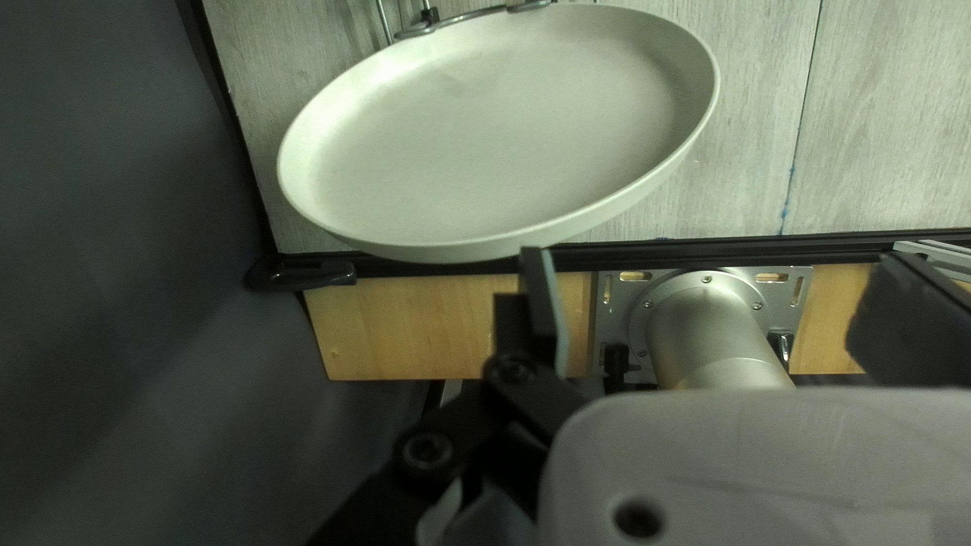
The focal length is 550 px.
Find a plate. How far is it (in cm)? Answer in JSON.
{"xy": [505, 132], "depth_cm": 33.7}
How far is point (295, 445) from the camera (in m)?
0.546
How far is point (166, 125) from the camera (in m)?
0.430
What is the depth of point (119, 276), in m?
0.375
